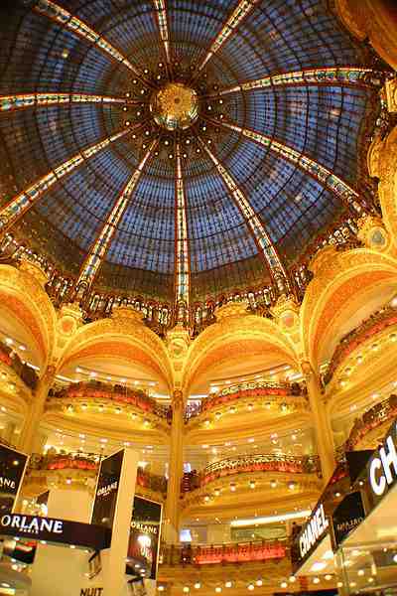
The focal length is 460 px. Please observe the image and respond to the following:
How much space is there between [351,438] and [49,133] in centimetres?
3071

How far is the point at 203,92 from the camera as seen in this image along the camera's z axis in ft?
126

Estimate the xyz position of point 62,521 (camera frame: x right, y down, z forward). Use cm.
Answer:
(-471, 769, 1598)

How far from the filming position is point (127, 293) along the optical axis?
41.3 m

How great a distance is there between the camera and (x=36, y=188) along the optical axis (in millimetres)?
36312

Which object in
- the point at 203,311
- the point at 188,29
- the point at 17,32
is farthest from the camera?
the point at 203,311

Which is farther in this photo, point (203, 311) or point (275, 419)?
point (203, 311)

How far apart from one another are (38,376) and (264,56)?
29.3m

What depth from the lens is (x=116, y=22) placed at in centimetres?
3350

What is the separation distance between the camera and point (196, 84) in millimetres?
38156

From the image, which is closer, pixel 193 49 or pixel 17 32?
pixel 17 32

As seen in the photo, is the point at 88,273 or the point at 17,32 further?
the point at 88,273

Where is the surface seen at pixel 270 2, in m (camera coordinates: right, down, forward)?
(4.84, -19.88, 31.20)

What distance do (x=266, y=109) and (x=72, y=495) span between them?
31.0 metres

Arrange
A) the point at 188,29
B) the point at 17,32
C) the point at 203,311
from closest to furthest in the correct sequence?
the point at 17,32, the point at 188,29, the point at 203,311

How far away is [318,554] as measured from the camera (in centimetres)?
1325

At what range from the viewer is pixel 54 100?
1353 inches

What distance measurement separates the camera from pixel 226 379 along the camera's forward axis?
4078 cm

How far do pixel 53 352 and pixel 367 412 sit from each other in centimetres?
2311

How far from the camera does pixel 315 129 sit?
1379 inches

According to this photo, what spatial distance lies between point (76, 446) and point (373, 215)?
2817 centimetres

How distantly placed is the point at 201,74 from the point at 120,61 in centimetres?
655

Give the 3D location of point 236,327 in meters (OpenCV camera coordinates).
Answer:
(3.20, 2.45, 38.75)
